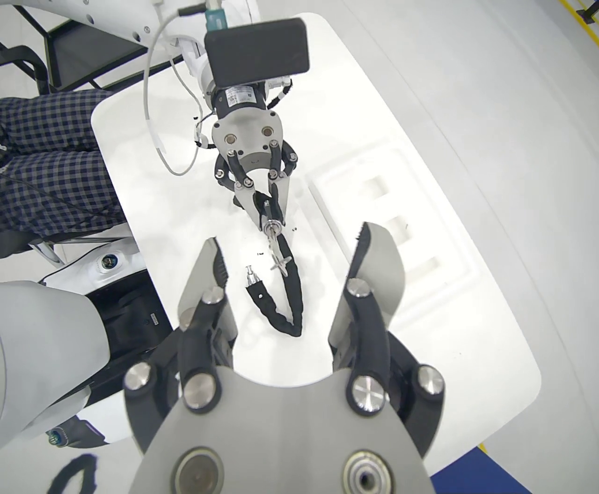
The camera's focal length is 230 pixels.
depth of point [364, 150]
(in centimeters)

45.9 centimeters

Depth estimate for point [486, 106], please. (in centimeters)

116.6 centimeters

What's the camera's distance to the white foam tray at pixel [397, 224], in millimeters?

414 millimeters

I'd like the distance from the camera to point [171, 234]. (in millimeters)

436 millimeters

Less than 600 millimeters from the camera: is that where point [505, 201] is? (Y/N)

N

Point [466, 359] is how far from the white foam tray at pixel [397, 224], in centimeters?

29.6 centimeters

